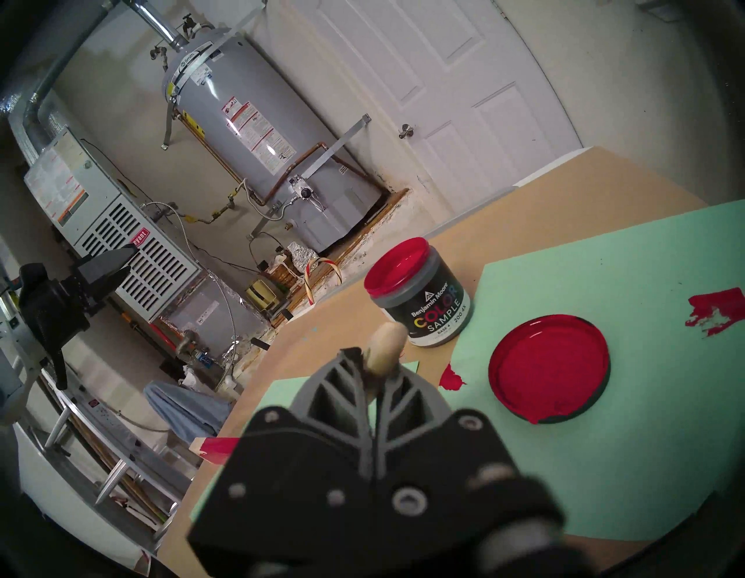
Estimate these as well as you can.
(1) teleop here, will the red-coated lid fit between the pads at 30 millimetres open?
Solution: nope
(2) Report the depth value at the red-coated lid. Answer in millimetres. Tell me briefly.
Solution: Approximately 159 millimetres.
